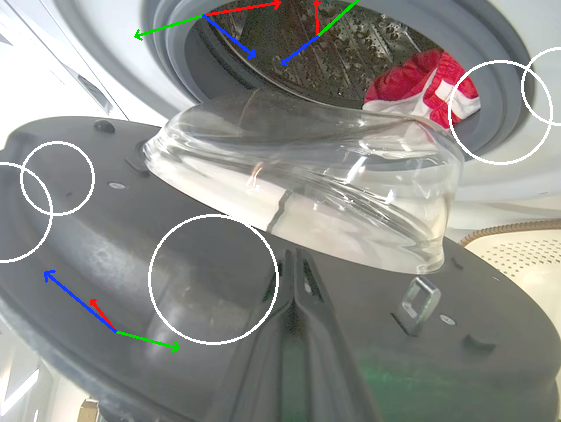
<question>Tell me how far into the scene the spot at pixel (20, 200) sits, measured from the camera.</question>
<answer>approx. 12cm</answer>
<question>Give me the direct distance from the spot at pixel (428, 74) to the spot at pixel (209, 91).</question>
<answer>approx. 27cm</answer>
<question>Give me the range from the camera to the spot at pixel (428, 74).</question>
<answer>approx. 36cm</answer>
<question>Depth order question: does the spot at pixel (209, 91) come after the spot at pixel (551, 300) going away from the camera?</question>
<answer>no</answer>
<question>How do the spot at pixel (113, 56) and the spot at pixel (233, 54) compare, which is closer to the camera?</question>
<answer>the spot at pixel (113, 56)</answer>
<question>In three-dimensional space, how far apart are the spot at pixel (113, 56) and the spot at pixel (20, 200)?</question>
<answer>approx. 22cm</answer>
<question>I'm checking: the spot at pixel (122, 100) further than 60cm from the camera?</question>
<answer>no</answer>
